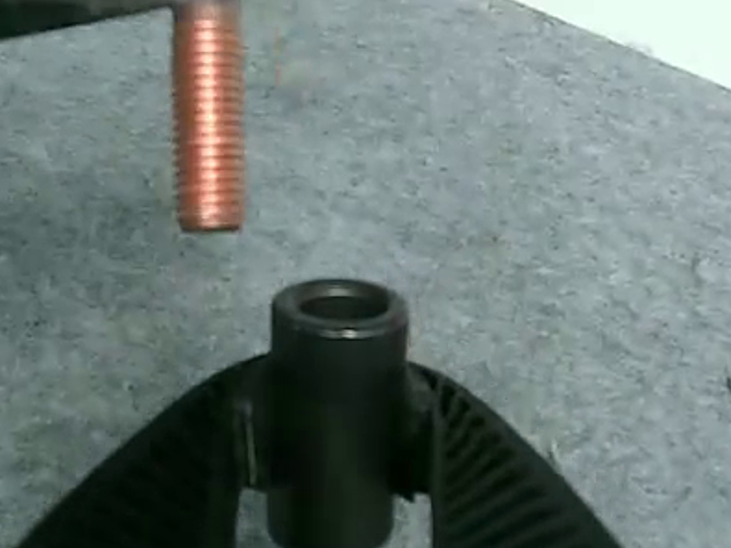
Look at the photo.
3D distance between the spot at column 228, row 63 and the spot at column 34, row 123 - 265 mm
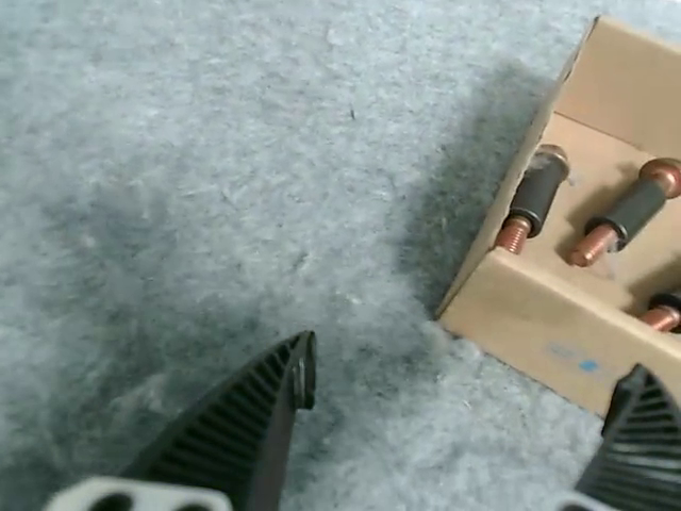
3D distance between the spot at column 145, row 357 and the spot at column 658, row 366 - 152 mm
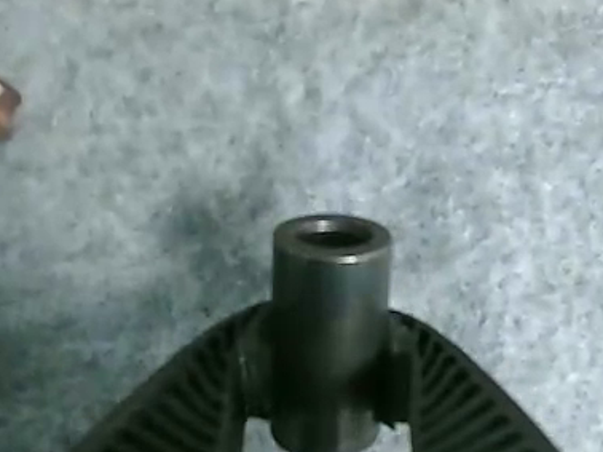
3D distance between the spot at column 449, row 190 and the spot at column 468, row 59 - 30 mm
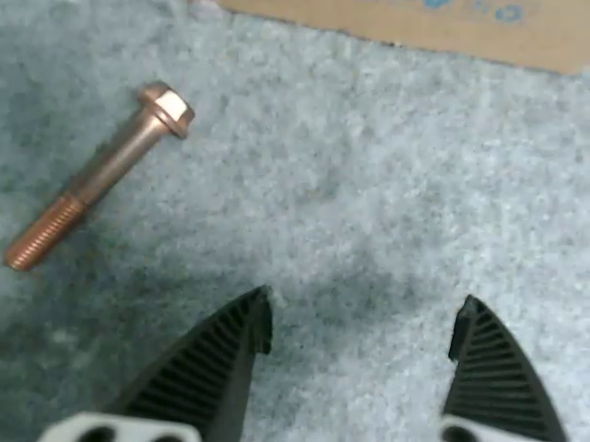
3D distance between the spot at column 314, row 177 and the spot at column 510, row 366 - 79 mm
